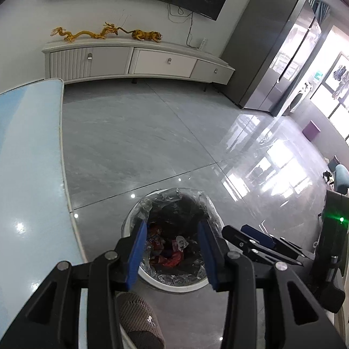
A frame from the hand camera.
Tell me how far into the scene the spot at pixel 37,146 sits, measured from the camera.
roughly 14.5 cm
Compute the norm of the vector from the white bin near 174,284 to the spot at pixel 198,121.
roughly 111.4 cm
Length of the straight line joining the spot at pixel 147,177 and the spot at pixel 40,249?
roughly 65.7 cm
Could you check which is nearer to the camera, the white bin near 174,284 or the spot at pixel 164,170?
the white bin near 174,284
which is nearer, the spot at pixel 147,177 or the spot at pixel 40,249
the spot at pixel 40,249
